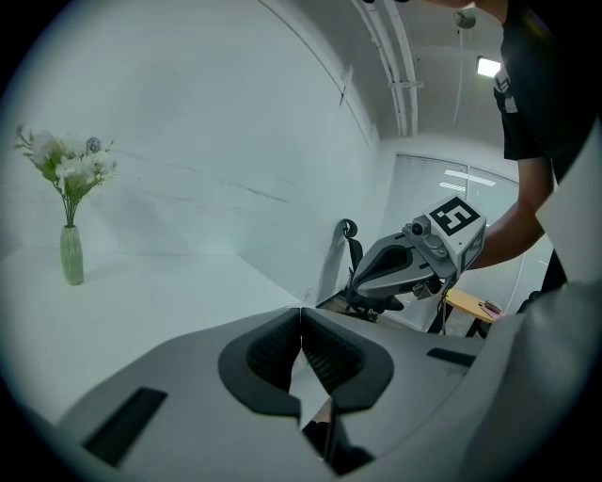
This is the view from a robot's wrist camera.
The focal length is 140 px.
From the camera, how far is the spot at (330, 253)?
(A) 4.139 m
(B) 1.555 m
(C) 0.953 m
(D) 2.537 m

B

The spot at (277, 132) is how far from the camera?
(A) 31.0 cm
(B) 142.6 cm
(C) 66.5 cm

C

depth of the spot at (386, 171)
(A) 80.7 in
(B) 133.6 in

A

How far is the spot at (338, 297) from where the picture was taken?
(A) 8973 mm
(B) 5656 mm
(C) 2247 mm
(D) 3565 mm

C

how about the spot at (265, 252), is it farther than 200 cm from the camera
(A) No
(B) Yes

A

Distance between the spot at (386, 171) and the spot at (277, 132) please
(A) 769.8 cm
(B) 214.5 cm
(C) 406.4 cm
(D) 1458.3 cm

B

